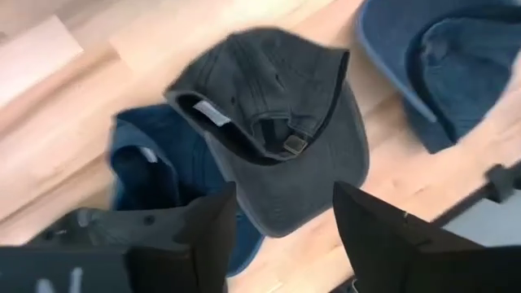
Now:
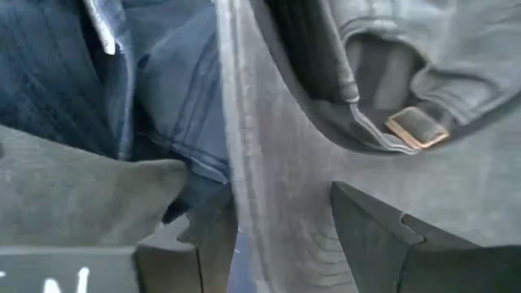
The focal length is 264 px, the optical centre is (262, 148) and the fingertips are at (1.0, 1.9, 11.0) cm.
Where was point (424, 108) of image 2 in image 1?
[296, 134]
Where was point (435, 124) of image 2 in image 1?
[301, 140]
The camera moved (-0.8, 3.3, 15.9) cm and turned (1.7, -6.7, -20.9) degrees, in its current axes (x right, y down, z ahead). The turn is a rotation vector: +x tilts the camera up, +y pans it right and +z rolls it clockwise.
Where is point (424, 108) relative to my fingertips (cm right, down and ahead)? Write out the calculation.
In image 1: (296, 134)
Lens distortion: small
Without the rotation = (296, 134) rotated by (-1.7, 6.7, 20.9) degrees = (329, 160)
Shift in x = 329 − 424 = -95 px
Pixels from centre = 329 − 262 = 67 px
Depth = (focal length × move right − pixels from centre × move ahead) / shift = (264 × (-0.8) − 67 × 15.9) / (-95) = (-211.2 − 1065.3) / (-95) = -1276.5 / (-95) = 13.4 cm
Right of the camera = (x − centre x) × depth / focal length = (424 − 262) × 13.4 / 264 = 8.2 cm
Down from the camera = (y − centre y) × depth / focal length = (108 − 148) × 13.4 / 264 = -2.0 cm
From the fingertips = (right, down, depth) − fingertips = (8.2, -2.0, 13.4) − (1.0, 1.9, 11.0) = (7.2, -3.9, 2.4) cm
Between the fingers? no
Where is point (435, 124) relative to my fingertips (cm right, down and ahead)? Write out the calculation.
In image 1: (301, 140)
Lens distortion: small
Without the rotation = (301, 140) rotated by (-1.7, 6.7, 20.9) degrees = (331, 168)
Shift in x = 331 − 435 = -104 px
Pixels from centre = 331 − 262 = 69 px
Depth = (focal length × move right − pixels from centre × move ahead) / shift = (264 × (-0.8) − 69 × 15.9) / (-104) = (-211.2 − 1097.1) / (-104) = -1308.3 / (-104) = 12.6 cm
Right of the camera = (x − centre x) × depth / focal length = (435 − 262) × 12.6 / 264 = 8.3 cm
Down from the camera = (y − centre y) × depth / focal length = (124 − 148) × 12.6 / 264 = -1.1 cm
From the fingertips = (right, down, depth) − fingertips = (8.3, -1.1, 12.6) − (1.0, 1.9, 11.0) = (7.3, -3.0, 1.6) cm
Between the fingers? no
